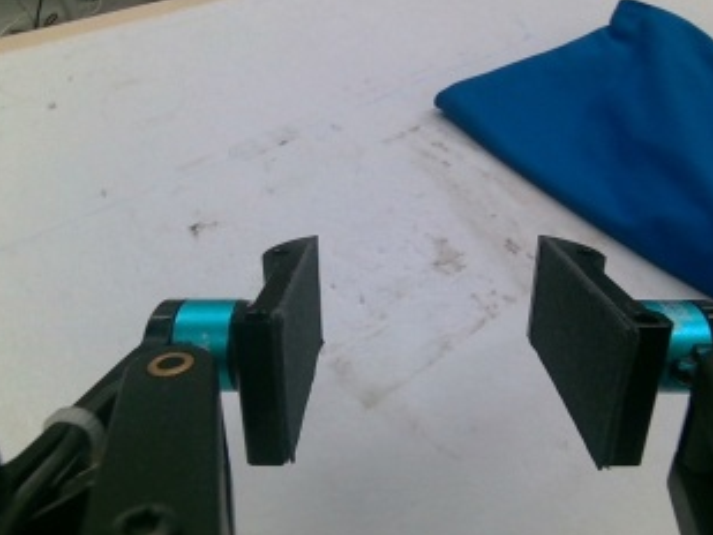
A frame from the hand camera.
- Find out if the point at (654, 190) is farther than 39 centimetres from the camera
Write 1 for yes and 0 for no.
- 0
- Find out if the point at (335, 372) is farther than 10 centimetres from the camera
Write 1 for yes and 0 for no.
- 1
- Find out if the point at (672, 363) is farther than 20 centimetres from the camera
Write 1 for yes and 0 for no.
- 0
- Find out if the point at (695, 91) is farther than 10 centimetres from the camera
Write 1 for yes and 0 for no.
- 1
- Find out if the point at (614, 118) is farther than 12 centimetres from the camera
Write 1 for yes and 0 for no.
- 1
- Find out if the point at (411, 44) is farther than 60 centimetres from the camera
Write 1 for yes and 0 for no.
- 0
